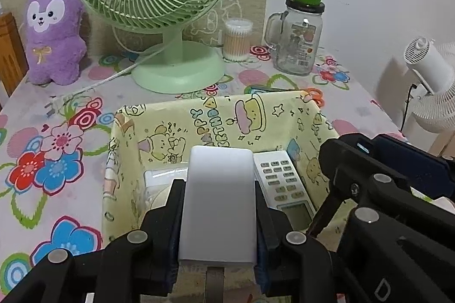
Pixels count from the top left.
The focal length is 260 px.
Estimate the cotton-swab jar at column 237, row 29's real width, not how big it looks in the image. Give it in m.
About 0.054m.
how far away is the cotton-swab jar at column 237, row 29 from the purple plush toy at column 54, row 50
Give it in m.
About 0.345m.
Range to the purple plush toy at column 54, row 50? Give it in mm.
About 405mm.
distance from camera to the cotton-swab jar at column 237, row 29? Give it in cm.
About 47.9cm.
